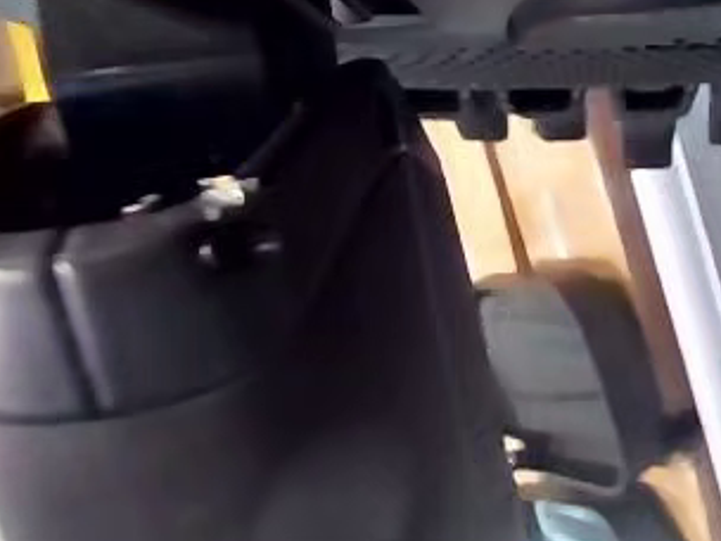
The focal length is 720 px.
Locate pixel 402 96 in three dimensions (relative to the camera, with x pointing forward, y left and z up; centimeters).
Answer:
(7.7, -0.4, 1.9)

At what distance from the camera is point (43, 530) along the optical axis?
5.7cm

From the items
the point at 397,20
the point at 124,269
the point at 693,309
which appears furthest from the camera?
the point at 693,309

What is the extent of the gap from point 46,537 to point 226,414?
15 millimetres

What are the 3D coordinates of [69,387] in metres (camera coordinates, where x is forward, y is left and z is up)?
(0.052, 0.018, -0.007)

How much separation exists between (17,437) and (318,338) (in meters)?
0.020

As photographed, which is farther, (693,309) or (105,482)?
(693,309)

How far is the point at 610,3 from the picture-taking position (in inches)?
2.32

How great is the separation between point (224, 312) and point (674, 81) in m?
0.070

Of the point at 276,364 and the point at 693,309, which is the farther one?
the point at 693,309

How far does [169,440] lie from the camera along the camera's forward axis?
2.09 inches

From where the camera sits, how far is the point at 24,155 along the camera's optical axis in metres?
0.067

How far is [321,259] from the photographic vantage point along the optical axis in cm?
5.9

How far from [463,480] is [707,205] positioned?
15.57 inches

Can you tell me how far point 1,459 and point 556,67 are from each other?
2.60 inches

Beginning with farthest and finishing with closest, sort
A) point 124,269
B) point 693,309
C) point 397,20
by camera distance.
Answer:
point 693,309 > point 397,20 > point 124,269

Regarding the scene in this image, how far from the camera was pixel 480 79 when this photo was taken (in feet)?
0.309

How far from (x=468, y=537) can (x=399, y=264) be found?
2.9 cm

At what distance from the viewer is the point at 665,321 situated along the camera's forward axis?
42.4 centimetres

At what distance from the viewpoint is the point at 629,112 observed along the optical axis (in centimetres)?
11.0

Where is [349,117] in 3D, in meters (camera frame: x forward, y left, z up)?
(0.066, 0.001, 0.014)

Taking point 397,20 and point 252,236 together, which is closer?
point 252,236

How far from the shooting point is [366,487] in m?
0.063
